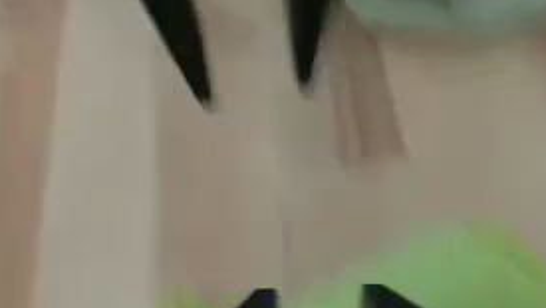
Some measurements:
> Give me the depth of the spot at <104, 259>. Reply in plain English.
Looks like 8.5 inches.
> How far off is the spot at <247, 307> from whoever took this picture? Reply in plain English.
3.7 inches from the camera.
> Which of these is closer to the viewer: the spot at <310, 211> or the spot at <392, 16>? Reply in plain English.
The spot at <310, 211> is closer to the camera.
